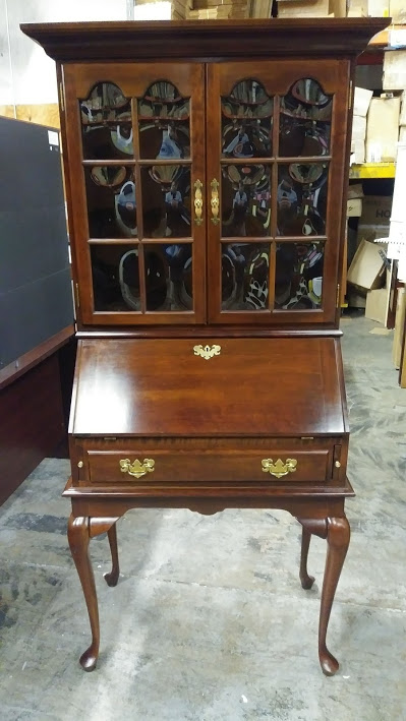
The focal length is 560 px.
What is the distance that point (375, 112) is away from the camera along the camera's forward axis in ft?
14.5

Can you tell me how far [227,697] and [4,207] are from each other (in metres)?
1.73

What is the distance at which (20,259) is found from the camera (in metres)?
2.16

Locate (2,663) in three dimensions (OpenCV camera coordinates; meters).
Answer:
(-0.56, 0.84, 1.55)

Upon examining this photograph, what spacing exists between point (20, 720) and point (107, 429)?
767 mm

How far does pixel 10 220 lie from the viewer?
2.07 metres

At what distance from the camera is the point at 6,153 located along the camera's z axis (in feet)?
6.68

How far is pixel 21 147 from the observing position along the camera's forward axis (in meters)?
2.14

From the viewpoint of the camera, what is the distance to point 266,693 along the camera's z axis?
4.78 ft

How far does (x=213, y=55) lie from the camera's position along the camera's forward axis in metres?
1.19

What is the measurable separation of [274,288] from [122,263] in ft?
1.24

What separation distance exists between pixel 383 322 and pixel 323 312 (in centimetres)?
380

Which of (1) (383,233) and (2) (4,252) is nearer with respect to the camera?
(2) (4,252)

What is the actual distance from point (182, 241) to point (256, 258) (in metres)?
0.19

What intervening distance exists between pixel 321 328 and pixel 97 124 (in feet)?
2.33

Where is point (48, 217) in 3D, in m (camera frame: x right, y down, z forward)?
(-0.66, -0.61, 2.38)

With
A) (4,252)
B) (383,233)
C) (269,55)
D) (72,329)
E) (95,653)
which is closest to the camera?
(269,55)

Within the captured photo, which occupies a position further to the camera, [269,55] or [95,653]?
[95,653]

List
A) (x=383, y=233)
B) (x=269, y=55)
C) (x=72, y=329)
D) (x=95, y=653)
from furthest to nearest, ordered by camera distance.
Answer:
(x=383, y=233) > (x=72, y=329) > (x=95, y=653) > (x=269, y=55)

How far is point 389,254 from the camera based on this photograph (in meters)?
3.95

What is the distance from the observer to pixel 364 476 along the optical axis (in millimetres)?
2535

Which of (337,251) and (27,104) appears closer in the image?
(337,251)

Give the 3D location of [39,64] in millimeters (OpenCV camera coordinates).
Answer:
(-865, -1564, 2949)
